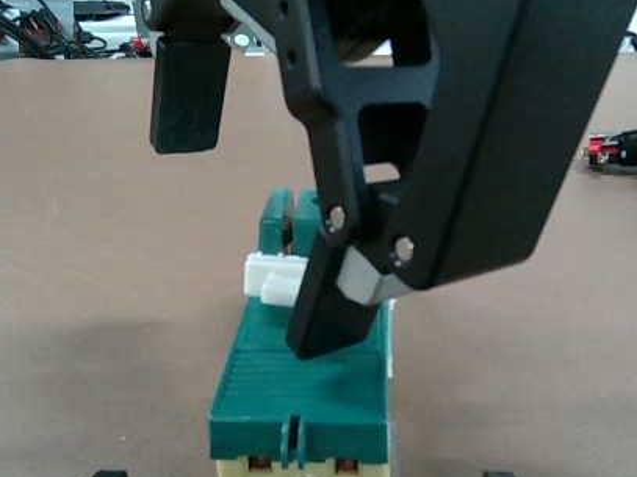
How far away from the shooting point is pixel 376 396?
0.147 meters

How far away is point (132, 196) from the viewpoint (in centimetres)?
35.0

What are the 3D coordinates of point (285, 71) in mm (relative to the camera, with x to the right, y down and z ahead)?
(-7, -34, 127)

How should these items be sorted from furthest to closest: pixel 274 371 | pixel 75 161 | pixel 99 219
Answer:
pixel 75 161 → pixel 99 219 → pixel 274 371

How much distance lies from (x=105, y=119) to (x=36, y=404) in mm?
350

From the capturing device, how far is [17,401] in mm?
195

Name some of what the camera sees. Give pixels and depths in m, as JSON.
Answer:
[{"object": "white toggle", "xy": [273, 274], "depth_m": 0.173}, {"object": "switch", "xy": [309, 390], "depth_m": 0.150}]

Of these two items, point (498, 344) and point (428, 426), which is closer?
point (428, 426)

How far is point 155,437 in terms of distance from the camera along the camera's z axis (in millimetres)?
178

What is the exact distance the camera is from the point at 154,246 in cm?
29.3

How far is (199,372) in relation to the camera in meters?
0.205

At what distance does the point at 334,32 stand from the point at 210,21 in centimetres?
6.9

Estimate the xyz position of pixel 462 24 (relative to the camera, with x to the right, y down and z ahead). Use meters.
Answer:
(0.023, -0.034, 0.097)

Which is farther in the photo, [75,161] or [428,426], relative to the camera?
[75,161]

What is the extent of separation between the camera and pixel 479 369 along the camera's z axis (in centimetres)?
20.1

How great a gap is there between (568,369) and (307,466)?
102 mm

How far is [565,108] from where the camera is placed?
10.2 centimetres

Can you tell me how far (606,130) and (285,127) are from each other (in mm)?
237
